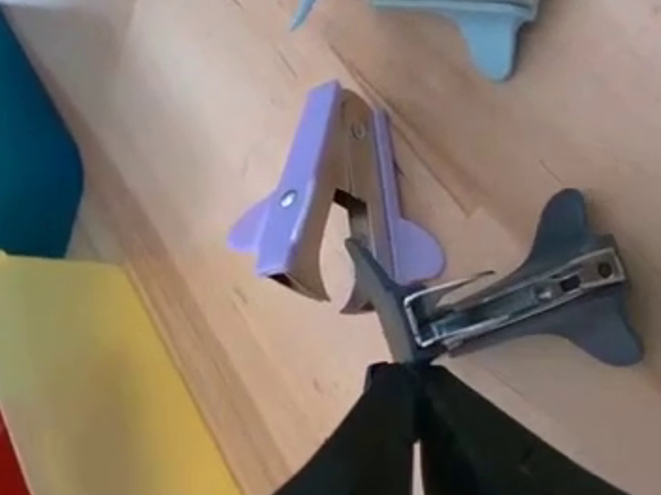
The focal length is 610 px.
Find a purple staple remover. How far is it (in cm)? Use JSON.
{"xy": [339, 172], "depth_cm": 14.3}
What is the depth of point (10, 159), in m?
0.263
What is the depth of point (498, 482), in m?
0.064
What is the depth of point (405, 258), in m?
0.154
